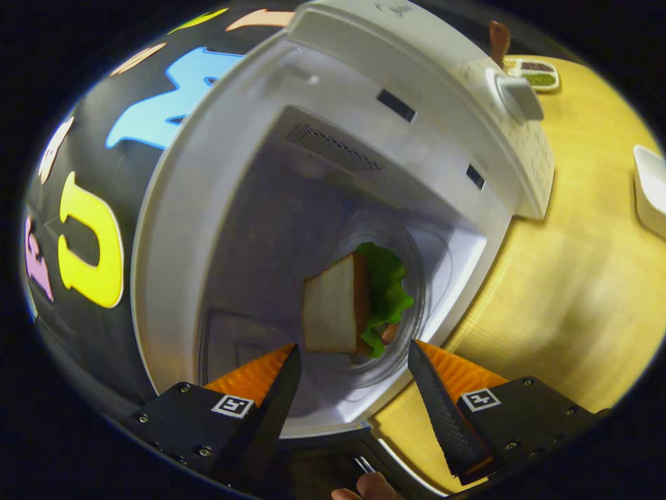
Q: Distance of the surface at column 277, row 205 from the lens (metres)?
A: 0.340 m
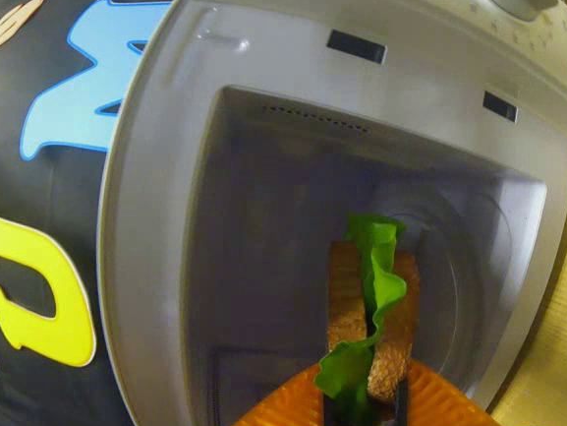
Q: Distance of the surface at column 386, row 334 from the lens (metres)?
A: 0.105 m
